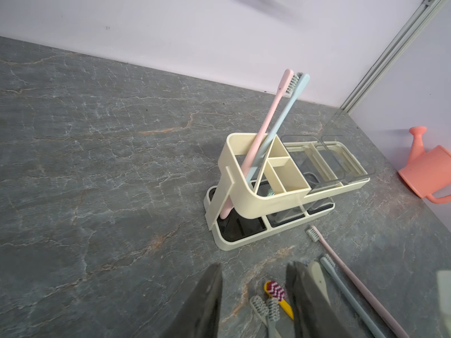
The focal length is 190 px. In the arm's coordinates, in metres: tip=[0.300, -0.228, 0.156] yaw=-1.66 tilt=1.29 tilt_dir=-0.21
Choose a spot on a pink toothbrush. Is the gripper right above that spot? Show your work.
Pink toothbrush: pixel (288, 74)
Going straight down, the gripper lands at: (195, 322)
Error right in the image ≈ 0.023 m
Error up in the image ≈ 0.170 m
Image right, in the arm's axes = (cos(yaw), sin(yaw)) = (cos(-1.66), sin(-1.66)) = (-0.089, -0.996)
Image up, in the arm's axes = (-sin(yaw), cos(yaw)) = (0.996, -0.089)
Move = error right × image right + error up × image up = 0.023 × (-0.089, -0.996) + 0.170 × (0.996, -0.089) = (0.167, -0.038) m
Target = tip + move = (0.300, -0.228) + (0.167, -0.038) = (0.467, -0.266) m
Distance to move = √(0.167² + (-0.038)²) = 0.171 m
Lined up (within 0.02 m)? 0.171 ≥ 0.02, so no
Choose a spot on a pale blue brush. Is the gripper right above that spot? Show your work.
Pale blue brush: pixel (305, 78)
Going straight down, the gripper lands at: (195, 322)
Error right in the image ≈ 0.044 m
Error up in the image ≈ 0.176 m
Image right, in the arm's axes = (cos(yaw), sin(yaw)) = (cos(-1.66), sin(-1.66)) = (-0.089, -0.996)
Image up, in the arm's axes = (-sin(yaw), cos(yaw)) = (0.996, -0.089)
Move = error right × image right + error up × image up = 0.044 × (-0.089, -0.996) + 0.176 × (0.996, -0.089) = (0.171, -0.059) m
Target = tip + move = (0.300, -0.228) + (0.171, -0.059) = (0.471, -0.287) m
Distance to move = √(0.171² + (-0.059)²) = 0.181 m
Lined up (within 0.02 m)? 0.181 ≥ 0.02, so no
